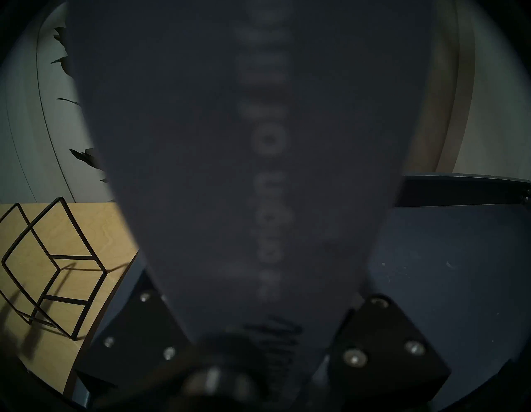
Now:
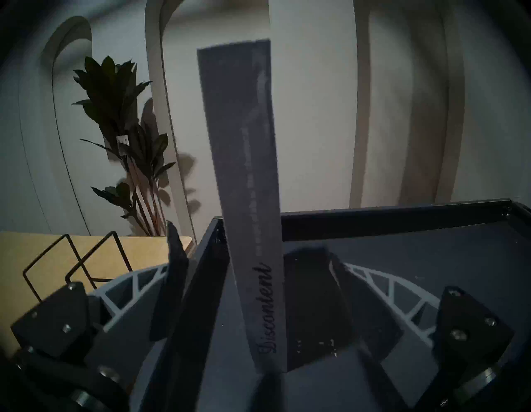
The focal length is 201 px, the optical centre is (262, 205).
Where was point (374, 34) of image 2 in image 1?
out of view
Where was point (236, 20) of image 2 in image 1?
out of view
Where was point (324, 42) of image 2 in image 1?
out of view
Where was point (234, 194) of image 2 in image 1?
moved
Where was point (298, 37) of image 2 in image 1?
out of view
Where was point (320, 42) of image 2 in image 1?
out of view
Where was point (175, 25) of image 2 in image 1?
out of view
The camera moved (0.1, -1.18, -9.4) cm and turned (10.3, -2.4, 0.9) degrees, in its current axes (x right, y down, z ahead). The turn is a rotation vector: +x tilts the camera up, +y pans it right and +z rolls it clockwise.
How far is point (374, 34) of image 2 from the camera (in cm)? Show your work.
Same point in image 1: out of view, so can't triangulate
Estimated depth ~ 110.3 cm
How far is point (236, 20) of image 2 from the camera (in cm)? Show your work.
Same point in image 1: out of view, so can't triangulate
Estimated depth ~ 115.2 cm
